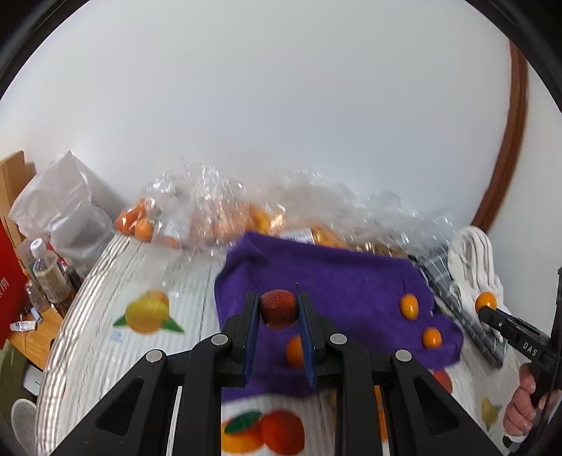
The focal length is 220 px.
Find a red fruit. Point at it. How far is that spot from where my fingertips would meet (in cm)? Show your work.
Where the fingertips would meet: at (277, 299), depth: about 13.1 cm
Red fruit: at (278, 304), depth: about 10.8 cm
Ahead = object depth - fingertip depth = 10.8 - 13.1 = -2.3 cm
Right of the fingertips: about 0.0 cm
Down from the fingertips: about -0.3 cm
Total distance = sqrt(ahead^2 + right^2 + down^2) = sqrt((-2.3)^2 + 0.0^2 + (-0.3)^2) = 2.3 cm
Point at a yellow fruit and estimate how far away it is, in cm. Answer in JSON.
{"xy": [145, 314], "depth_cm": 20.5}
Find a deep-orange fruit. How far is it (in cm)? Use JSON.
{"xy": [281, 426], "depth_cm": 14.7}
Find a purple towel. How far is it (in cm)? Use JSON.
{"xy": [354, 288], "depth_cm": 32.5}
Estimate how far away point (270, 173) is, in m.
0.383
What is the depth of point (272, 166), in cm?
39.1
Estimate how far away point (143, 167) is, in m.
0.364
